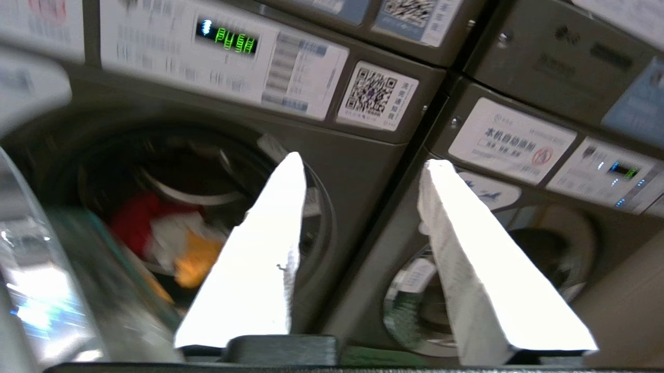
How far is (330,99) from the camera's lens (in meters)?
0.450

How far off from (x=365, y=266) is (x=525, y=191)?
341 millimetres

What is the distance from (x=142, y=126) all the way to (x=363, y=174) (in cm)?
33.2

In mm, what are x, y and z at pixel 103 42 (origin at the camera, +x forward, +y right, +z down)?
(364, -249, -160)

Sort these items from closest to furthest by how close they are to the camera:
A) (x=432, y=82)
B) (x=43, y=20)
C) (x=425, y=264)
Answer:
(x=43, y=20), (x=432, y=82), (x=425, y=264)

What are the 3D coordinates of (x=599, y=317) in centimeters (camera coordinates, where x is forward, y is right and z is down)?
(97.1, 77.3, 37.4)

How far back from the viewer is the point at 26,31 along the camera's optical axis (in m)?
0.349

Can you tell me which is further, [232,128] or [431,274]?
[431,274]

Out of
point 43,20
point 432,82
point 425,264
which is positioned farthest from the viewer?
point 425,264

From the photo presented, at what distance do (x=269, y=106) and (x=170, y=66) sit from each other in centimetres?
12.2

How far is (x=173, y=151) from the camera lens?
1.616 feet

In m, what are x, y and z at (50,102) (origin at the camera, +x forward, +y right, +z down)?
(0.406, -0.342, -0.105)

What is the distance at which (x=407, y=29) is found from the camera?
410 mm

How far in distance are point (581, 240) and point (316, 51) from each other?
2.301 feet

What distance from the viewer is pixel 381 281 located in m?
0.739

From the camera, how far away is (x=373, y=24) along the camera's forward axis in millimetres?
397

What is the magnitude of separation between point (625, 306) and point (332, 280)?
2.817ft

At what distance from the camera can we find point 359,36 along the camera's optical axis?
0.402m

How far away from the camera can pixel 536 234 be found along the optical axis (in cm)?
68.8

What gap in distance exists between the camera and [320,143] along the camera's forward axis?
1.641 feet

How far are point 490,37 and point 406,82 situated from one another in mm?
117

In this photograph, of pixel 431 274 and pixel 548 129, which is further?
pixel 431 274
